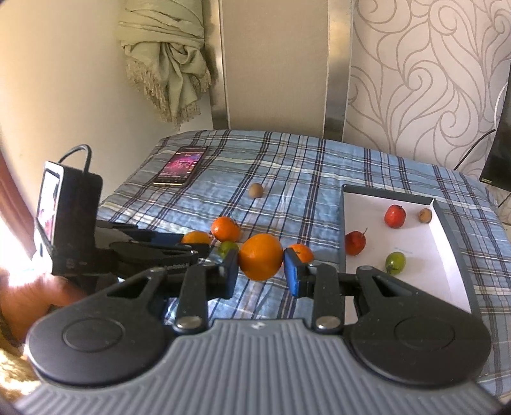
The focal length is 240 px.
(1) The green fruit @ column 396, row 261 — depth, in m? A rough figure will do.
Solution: 0.25 meters
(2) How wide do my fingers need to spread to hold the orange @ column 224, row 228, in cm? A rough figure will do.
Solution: 4 centimeters
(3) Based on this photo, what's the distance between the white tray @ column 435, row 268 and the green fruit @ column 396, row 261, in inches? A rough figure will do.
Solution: 3 inches
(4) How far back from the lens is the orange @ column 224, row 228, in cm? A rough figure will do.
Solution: 30 centimeters
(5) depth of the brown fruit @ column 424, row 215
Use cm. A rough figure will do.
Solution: 32 centimeters
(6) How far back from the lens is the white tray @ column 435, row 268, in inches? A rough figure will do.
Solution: 10 inches
